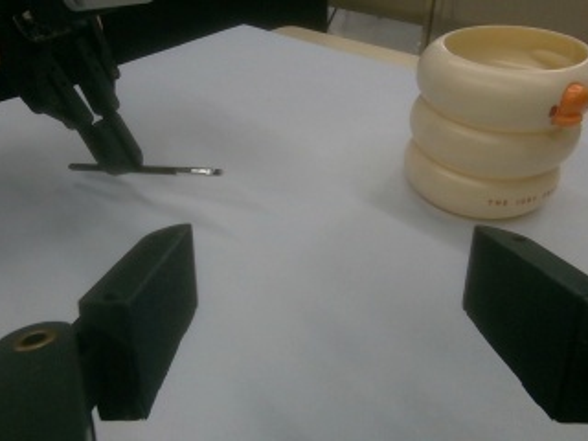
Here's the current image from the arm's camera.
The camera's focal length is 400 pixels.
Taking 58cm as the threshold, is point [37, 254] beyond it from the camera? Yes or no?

no

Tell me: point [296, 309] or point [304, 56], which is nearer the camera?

point [296, 309]

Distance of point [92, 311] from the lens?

about 6.4cm

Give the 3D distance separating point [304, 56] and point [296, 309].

about 39.1cm

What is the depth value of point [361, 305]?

about 22.2cm

